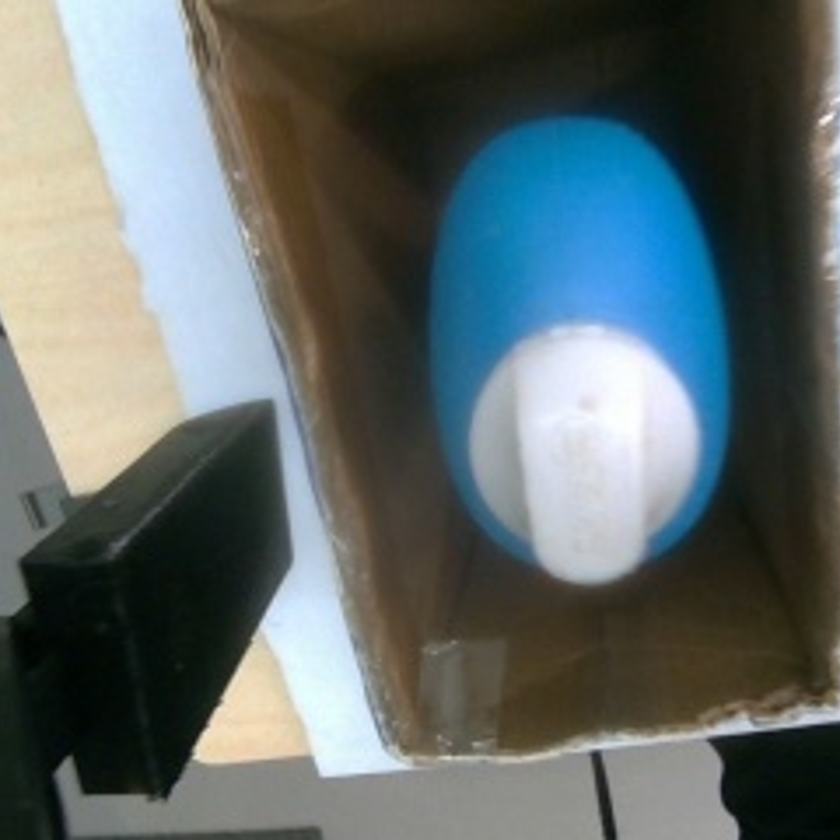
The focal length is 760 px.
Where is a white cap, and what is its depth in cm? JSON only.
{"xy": [582, 446], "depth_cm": 9.8}
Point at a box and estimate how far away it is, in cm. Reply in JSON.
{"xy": [362, 89], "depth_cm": 20.5}
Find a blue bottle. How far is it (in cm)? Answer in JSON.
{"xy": [575, 313], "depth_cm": 11.5}
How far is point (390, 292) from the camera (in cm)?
20.0
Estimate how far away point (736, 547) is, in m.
0.193
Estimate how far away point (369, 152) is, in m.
0.203
